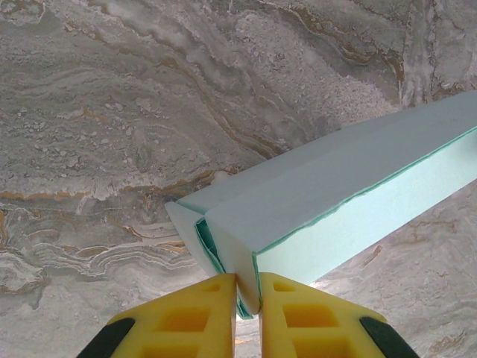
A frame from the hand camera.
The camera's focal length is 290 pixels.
EE-frame delta to the paper box at <335, 186>: Right: 3.2 centimetres, then up: 2.4 centimetres, then forward: 2.5 centimetres.
